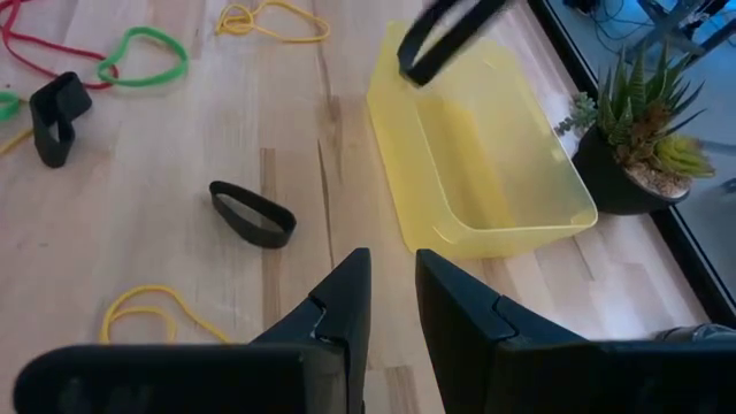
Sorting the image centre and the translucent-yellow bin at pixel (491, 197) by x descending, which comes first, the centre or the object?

the object

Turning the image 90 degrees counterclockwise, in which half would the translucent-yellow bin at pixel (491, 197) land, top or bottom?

top

